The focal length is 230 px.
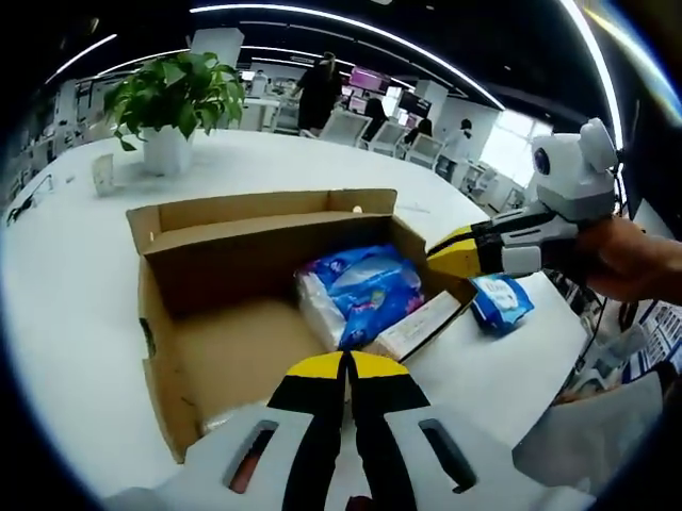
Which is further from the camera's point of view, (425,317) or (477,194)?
(477,194)

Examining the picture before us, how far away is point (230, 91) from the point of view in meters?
0.363

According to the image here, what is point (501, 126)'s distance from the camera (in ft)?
13.297

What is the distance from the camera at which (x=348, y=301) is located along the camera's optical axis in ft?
0.702

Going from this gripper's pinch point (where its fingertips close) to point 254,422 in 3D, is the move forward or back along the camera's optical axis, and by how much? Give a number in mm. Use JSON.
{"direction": "back", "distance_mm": 76}

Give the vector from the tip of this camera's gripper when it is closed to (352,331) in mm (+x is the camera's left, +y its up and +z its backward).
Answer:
(-5, -23, -81)

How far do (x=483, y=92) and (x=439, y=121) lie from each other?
214.5 cm

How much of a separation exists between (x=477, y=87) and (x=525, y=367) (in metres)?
6.033

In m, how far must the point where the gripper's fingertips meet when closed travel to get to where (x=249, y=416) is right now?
0.079

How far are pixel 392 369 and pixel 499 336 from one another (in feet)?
1.058

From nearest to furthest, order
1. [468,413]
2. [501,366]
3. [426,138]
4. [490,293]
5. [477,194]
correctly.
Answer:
[468,413] → [501,366] → [490,293] → [426,138] → [477,194]

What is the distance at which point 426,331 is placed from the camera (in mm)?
186

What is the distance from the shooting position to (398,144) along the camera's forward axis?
8.918 feet

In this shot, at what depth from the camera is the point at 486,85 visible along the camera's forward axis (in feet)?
11.457

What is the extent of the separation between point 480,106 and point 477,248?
6948mm

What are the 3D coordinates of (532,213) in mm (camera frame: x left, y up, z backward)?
(-166, 37, -152)

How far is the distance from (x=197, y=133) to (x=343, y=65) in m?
6.191

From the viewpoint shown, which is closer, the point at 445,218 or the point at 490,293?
the point at 490,293

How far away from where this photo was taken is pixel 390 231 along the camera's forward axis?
0.295 metres

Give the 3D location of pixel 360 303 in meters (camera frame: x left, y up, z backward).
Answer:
(-0.011, -0.049, -0.216)

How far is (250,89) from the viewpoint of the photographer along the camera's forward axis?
3.807 m

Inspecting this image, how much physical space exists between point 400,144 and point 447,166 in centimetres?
114.2

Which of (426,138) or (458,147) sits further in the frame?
(458,147)

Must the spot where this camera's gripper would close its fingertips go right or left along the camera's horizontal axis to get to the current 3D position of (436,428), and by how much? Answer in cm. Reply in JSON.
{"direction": "right", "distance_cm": 2.9}

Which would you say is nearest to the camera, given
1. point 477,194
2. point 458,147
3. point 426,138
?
point 426,138

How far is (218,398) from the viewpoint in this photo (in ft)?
0.456

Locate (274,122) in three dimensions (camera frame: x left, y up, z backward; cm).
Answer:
(99.0, 173.4, -250.9)
